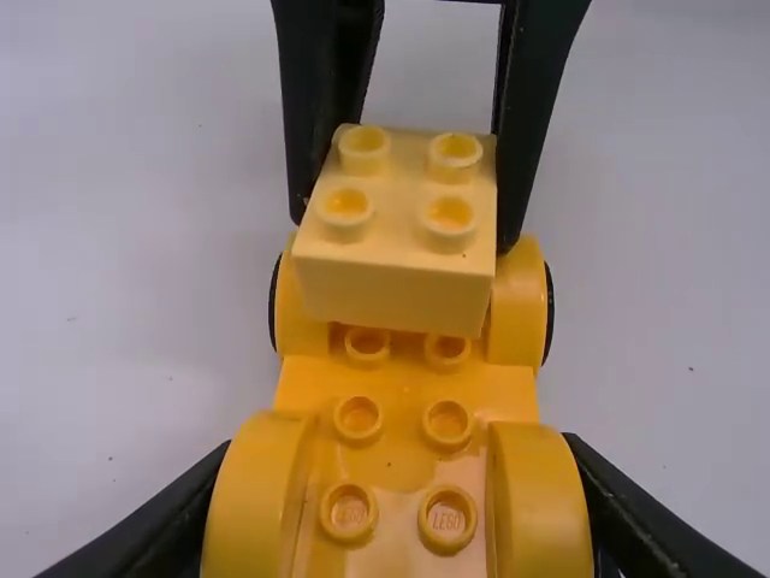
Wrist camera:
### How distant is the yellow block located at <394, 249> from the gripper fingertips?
4.5 centimeters

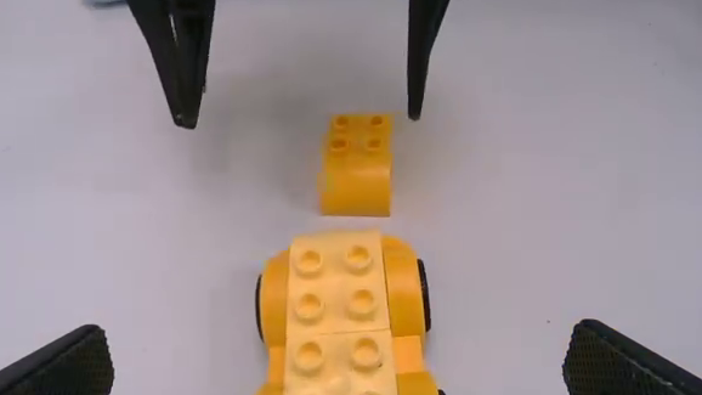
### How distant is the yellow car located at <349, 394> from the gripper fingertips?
4.2 centimeters

